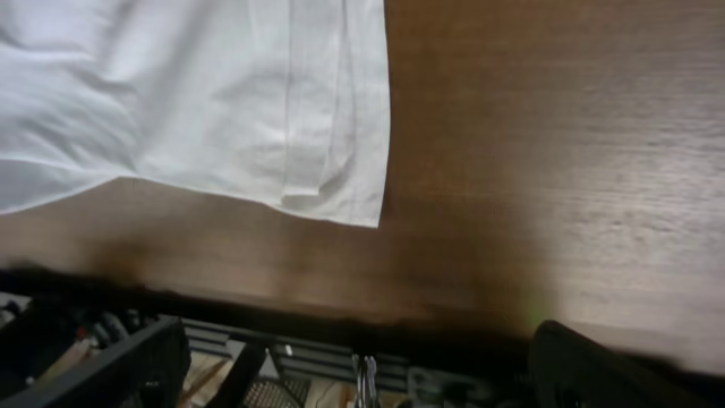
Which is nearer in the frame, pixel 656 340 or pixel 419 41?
pixel 419 41

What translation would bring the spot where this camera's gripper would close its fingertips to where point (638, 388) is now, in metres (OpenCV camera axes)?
(0.047, -0.004, -0.034)

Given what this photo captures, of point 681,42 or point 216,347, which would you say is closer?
point 681,42

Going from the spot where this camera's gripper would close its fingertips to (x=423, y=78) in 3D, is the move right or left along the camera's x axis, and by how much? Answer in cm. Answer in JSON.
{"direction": "right", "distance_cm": 3.3}

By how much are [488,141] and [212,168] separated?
7.32 inches

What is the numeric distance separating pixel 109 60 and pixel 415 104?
0.650ft

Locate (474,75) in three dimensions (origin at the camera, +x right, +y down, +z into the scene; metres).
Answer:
(0.057, -0.064, 0.183)

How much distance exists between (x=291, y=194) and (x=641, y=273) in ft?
0.739

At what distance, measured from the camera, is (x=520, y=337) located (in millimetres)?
275

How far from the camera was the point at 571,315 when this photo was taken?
0.251m

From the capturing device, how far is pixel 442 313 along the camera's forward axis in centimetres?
28.2

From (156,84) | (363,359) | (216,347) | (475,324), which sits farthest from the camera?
(216,347)

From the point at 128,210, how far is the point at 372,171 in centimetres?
22.4

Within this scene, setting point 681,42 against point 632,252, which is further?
point 632,252

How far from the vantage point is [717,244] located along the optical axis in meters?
0.197

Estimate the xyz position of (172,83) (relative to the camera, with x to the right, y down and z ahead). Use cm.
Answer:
(-11.8, -7.6, 23.1)

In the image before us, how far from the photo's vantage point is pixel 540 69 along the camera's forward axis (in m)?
0.174

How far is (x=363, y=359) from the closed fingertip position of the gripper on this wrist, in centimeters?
23.2

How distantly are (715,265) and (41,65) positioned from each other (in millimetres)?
441

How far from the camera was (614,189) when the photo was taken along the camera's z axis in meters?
0.196

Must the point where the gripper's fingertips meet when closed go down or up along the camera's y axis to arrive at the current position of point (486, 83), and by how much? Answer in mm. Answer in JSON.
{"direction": "up", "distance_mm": 95}

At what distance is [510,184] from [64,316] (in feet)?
1.533

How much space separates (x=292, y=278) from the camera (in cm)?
30.6

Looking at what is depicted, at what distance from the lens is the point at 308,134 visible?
22.6 centimetres

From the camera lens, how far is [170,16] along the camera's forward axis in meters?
0.208

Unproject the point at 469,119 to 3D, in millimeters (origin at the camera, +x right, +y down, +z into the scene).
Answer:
(59, -44, 195)

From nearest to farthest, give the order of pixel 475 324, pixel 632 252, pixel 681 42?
pixel 681 42, pixel 632 252, pixel 475 324
